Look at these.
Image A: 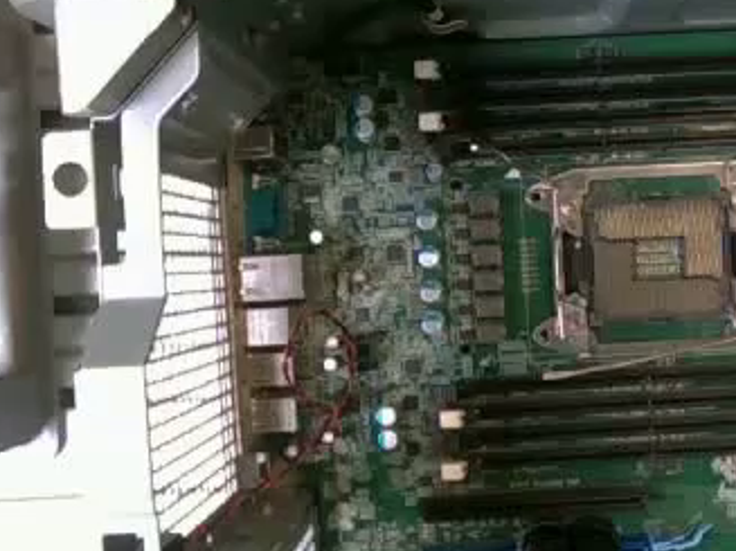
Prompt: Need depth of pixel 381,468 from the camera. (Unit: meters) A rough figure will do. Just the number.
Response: 0.36

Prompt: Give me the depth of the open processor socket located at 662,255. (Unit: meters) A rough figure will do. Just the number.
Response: 0.34

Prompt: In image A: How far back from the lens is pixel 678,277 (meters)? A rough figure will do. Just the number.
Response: 0.34

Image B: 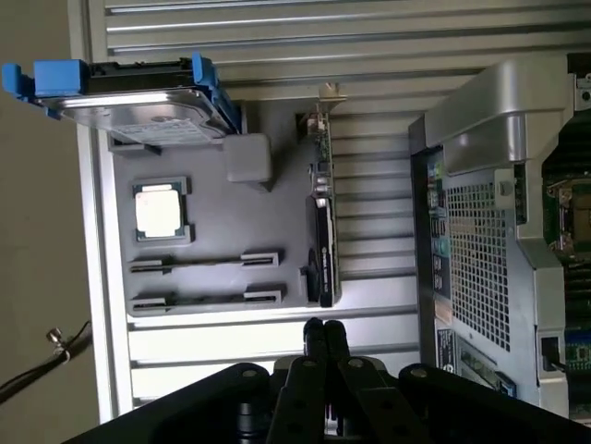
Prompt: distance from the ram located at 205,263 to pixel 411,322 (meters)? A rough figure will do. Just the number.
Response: 0.22

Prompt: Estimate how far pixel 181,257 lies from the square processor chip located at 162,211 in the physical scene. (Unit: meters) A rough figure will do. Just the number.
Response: 0.05

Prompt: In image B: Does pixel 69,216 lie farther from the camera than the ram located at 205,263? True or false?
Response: true

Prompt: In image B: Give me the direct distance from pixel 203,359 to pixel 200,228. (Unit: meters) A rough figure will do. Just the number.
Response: 0.14

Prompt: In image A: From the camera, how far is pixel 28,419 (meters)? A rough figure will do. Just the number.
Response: 0.39

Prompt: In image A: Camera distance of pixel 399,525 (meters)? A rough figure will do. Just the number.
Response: 0.36

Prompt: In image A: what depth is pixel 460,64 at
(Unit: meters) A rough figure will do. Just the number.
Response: 0.35

